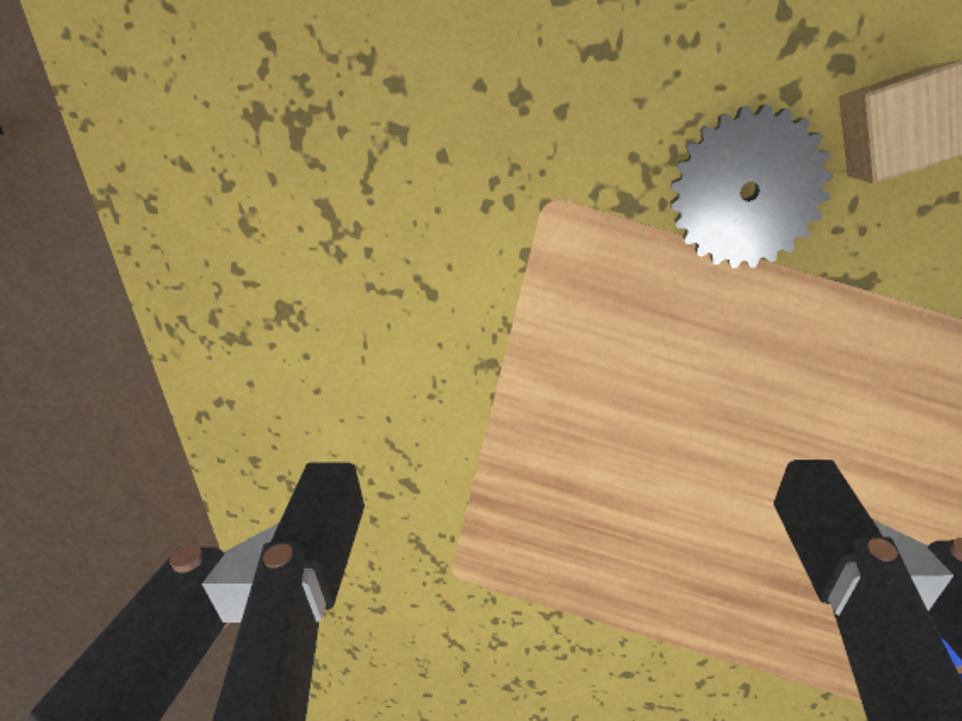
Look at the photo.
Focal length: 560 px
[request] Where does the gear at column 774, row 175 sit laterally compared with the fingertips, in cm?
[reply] 7.3 cm right
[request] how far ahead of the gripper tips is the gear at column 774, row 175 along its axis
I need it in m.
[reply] About 0.107 m
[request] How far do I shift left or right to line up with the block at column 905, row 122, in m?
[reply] 0.100 m right
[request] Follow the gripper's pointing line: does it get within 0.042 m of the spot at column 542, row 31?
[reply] No
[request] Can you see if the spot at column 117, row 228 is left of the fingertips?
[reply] Yes
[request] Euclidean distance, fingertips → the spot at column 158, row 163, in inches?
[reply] About 8.7 in
